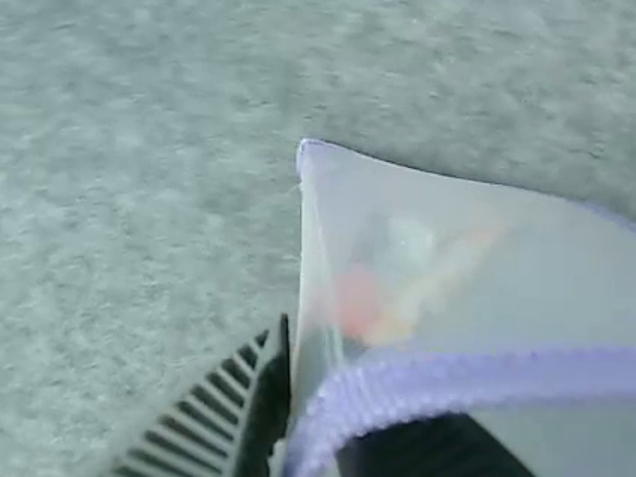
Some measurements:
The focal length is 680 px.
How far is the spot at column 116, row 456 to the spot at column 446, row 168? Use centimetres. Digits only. 22.1
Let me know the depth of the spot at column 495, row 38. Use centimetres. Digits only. 29.9
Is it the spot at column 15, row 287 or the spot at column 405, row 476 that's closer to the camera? spot at column 405, row 476
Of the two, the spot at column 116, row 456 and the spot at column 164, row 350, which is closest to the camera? spot at column 116, row 456
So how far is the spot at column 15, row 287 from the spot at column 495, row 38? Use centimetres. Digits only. 23.2
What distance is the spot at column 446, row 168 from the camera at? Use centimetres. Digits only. 29.1
